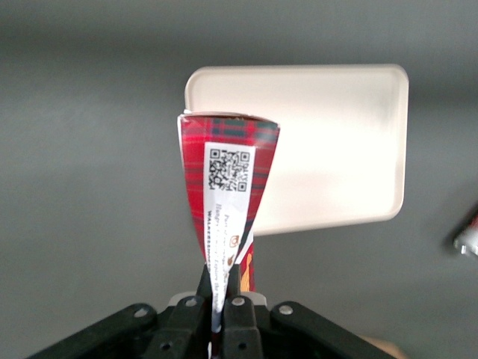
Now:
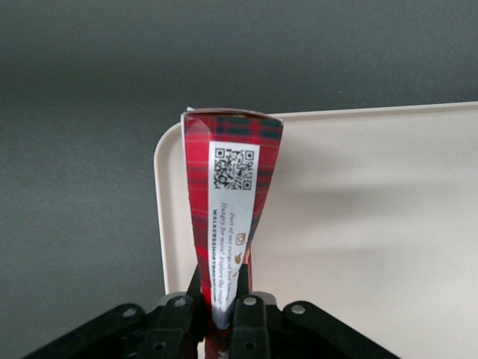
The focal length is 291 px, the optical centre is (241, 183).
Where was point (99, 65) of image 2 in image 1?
[152, 33]
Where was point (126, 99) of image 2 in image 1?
[167, 54]
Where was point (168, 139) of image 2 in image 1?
[191, 79]
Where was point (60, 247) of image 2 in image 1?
[131, 138]
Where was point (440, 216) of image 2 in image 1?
[335, 128]
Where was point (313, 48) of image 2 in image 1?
[271, 30]
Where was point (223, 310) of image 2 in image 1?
moved
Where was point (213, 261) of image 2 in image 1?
moved
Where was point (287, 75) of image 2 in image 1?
[257, 45]
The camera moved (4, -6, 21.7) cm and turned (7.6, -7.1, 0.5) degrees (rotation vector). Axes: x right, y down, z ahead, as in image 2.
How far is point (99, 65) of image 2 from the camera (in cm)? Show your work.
Same point in image 1: (152, 33)
Lens distortion: small
Without the rotation = (152, 33) rotated by (-7.6, 7.1, -0.5) degrees = (193, 83)
Parallax in x = 193 - 99 = 94 px
Pixels from centre = 193 - 241 = -48 px
Depth = (focal length × move right - pixels from centre × move ahead) / parallax = (291 × 4 - (-48) × 21.7) / 94 = (1164 - (-1041.6)) / 94 = 2205.6 / 94 = 23.5 cm
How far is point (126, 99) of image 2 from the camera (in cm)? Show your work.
Same point in image 1: (167, 54)
Lens distortion: small
Without the rotation = (167, 54) rotated by (-7.6, 7.1, -0.5) degrees = (206, 101)
Parallax in x = 206 - 126 = 80 px
Pixels from centre = 206 - 241 = -35 px
Depth = (focal length × move right - pixels from centre × move ahead) / parallax = (291 × 4 - (-35) × 21.7) / 80 = (1164 - (-759.5)) / 80 = 1923.5 / 80 = 24.0 cm
